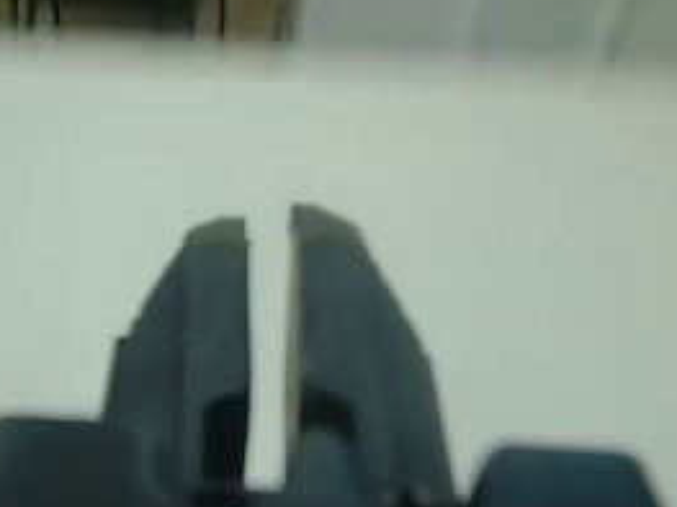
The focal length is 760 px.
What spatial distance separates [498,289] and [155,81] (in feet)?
1.082

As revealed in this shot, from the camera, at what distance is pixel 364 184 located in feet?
1.648

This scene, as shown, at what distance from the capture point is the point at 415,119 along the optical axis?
62.4 centimetres

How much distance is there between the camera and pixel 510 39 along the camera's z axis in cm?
282.7

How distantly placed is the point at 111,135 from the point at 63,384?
0.254 m

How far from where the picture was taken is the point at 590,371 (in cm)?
36.2

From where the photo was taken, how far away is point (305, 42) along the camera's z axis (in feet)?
8.706

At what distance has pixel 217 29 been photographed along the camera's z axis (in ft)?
8.778

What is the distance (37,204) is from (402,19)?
245.0cm

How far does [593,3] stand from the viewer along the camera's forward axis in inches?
111.45

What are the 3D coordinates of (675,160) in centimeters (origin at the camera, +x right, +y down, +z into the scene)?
(27.1, -7.4, 65.1)

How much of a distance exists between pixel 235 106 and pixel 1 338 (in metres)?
0.320

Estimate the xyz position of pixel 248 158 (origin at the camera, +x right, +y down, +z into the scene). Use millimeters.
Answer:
(-60, -63, 503)

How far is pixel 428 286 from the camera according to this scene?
401 millimetres

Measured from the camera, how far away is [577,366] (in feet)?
1.190

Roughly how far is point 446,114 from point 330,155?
6.29 inches

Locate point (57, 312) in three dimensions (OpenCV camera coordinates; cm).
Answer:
(-12.3, 2.6, 32.1)
